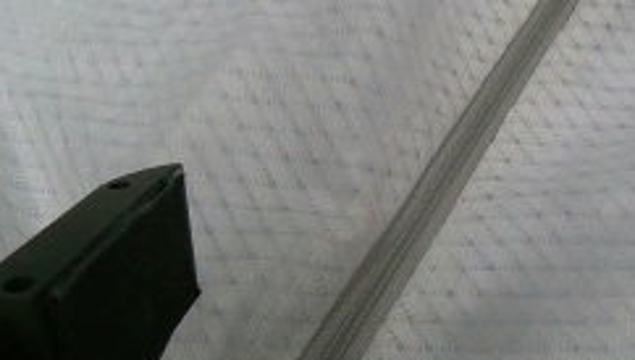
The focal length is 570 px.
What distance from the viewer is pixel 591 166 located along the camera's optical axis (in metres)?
0.149

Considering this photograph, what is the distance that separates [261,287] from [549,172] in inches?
3.25

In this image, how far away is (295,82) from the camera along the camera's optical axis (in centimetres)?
16.1

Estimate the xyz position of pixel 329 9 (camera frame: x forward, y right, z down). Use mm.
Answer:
(167, 4, -50)

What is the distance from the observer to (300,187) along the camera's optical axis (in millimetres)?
150

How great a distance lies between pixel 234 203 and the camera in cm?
15.0

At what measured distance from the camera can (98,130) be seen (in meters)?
0.159

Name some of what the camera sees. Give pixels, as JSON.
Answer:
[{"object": "zipper", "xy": [439, 203]}]

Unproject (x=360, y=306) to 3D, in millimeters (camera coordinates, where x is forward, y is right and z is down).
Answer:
(139, 11, 31)

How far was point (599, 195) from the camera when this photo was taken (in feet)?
0.475

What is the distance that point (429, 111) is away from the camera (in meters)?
0.159

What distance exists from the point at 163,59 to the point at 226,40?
0.059 ft

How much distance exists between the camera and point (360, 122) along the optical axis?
155 mm

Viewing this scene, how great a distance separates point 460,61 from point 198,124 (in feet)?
0.252
